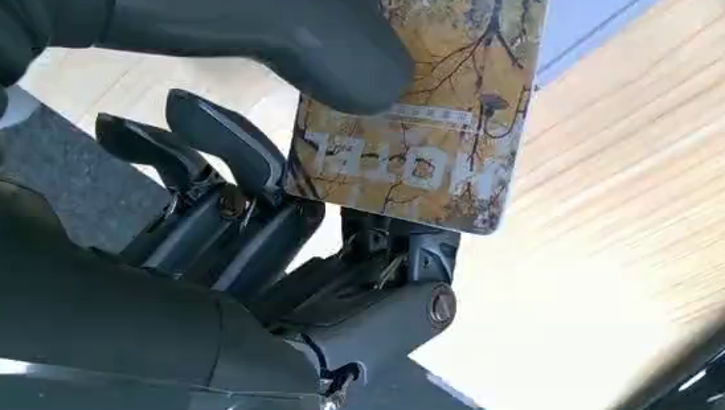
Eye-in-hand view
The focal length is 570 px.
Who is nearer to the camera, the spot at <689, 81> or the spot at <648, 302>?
spot at <689, 81>
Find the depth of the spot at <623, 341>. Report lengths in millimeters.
287
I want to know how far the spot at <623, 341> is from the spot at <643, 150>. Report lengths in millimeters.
123
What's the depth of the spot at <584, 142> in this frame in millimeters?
207
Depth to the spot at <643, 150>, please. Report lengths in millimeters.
209
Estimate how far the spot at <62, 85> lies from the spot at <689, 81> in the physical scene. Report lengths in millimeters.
223
